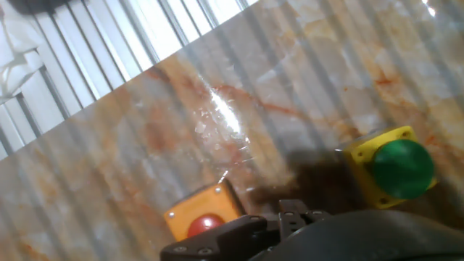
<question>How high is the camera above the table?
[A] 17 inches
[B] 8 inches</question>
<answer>[A] 17 inches</answer>
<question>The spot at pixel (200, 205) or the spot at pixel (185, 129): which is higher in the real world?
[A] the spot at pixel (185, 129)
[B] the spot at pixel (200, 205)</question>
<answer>[B] the spot at pixel (200, 205)</answer>
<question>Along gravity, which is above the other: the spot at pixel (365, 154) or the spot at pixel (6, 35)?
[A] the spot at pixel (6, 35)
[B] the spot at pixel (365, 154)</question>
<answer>[B] the spot at pixel (365, 154)</answer>
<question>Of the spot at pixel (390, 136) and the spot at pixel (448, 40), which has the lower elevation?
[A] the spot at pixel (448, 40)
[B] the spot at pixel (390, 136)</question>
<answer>[A] the spot at pixel (448, 40)</answer>
